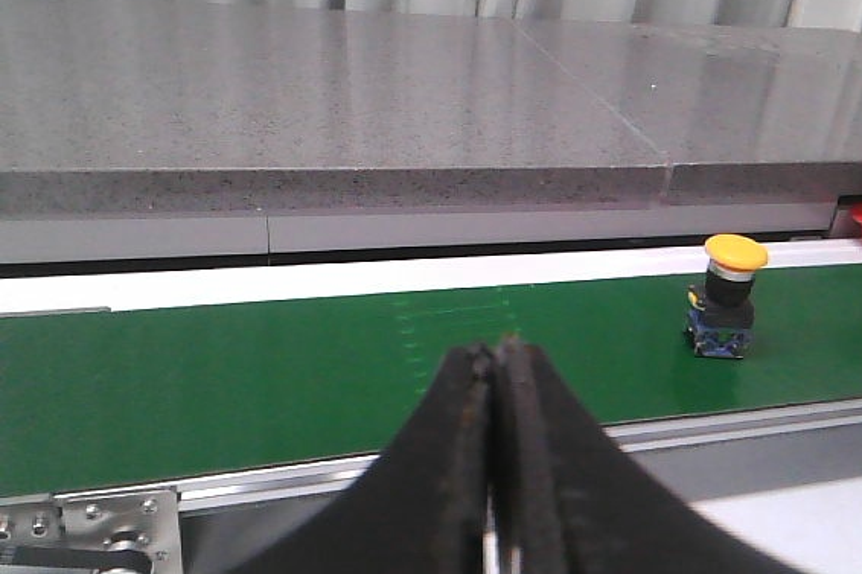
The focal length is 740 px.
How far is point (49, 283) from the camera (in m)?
0.614
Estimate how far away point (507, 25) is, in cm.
122.9
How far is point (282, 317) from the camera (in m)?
0.483
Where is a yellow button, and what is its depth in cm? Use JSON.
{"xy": [736, 253], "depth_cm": 46.2}
